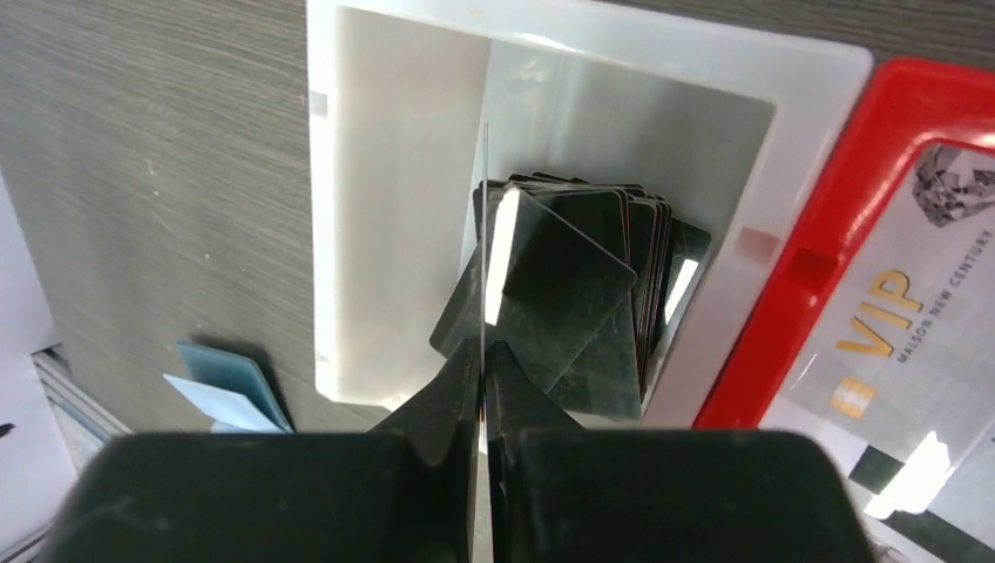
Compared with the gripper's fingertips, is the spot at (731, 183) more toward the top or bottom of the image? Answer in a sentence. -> The spot at (731, 183) is closer to the top edge than the gripper's fingertips.
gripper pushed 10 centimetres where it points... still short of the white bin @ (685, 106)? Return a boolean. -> False
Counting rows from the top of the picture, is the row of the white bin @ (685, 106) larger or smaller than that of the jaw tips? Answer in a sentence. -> The row number is smaller for the white bin @ (685, 106).
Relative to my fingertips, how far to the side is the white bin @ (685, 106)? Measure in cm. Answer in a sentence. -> Relative to the jaws, the side-to-side position of the white bin @ (685, 106) is 6.5 centimetres right.
